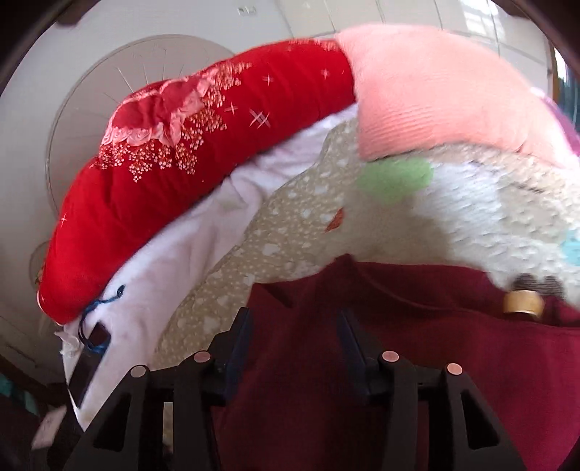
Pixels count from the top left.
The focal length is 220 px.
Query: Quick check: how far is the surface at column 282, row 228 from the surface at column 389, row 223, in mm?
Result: Approximately 102 millimeters
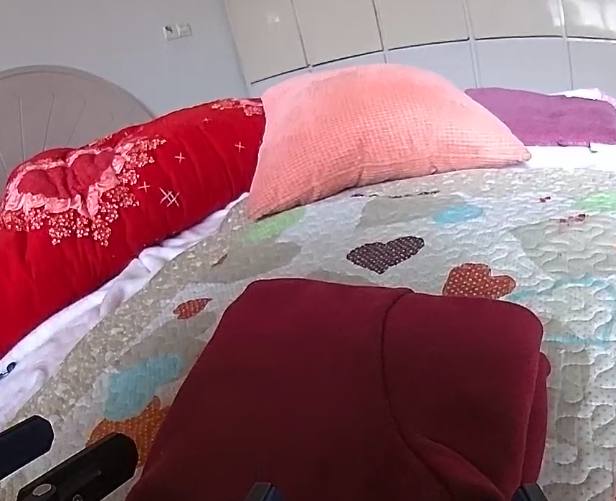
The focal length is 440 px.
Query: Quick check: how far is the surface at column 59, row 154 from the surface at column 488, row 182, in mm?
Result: Approximately 807 millimeters
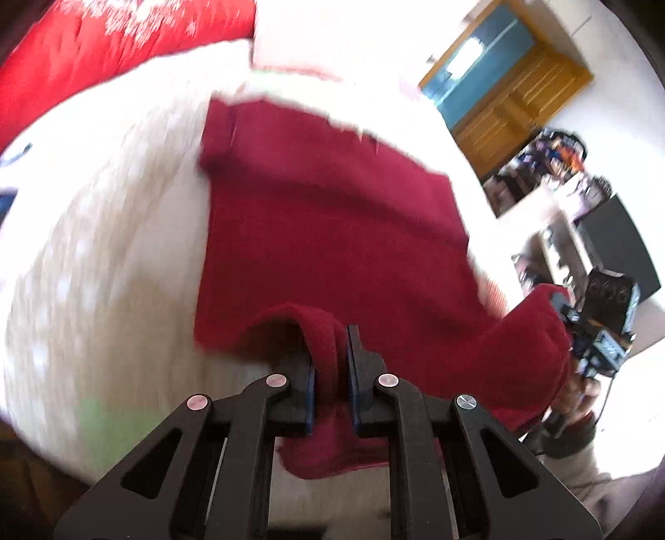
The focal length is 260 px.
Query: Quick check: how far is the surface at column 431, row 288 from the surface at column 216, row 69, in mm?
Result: Approximately 502 millimeters
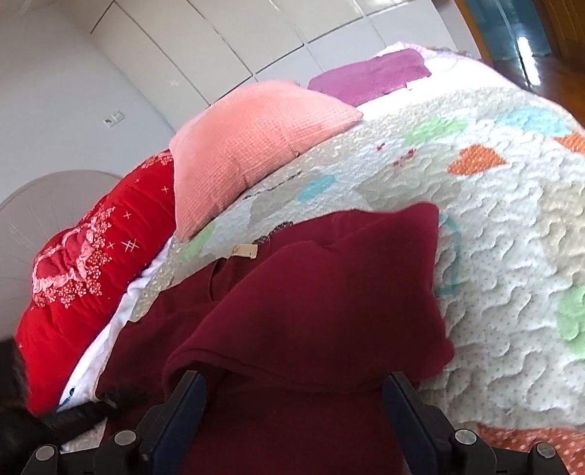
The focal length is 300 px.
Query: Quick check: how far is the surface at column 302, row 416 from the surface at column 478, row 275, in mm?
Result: Approximately 147 millimeters
